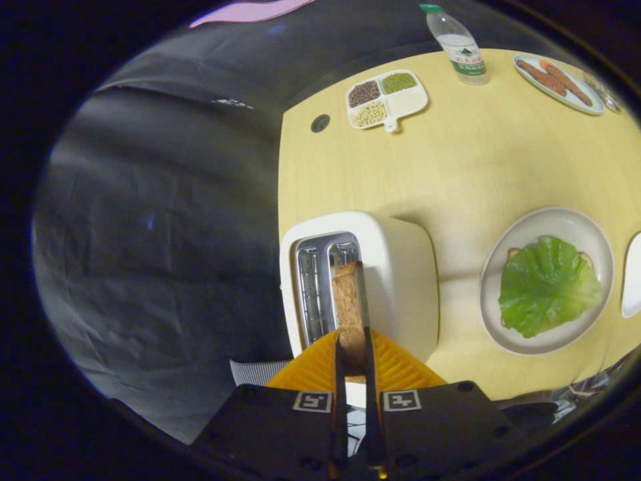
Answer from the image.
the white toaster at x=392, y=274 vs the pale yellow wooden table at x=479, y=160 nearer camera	the white toaster
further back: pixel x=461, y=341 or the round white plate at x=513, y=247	pixel x=461, y=341
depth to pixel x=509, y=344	16.9 cm
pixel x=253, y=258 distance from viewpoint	67.8 cm
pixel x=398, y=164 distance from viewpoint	32.3 cm
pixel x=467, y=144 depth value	24.3 cm
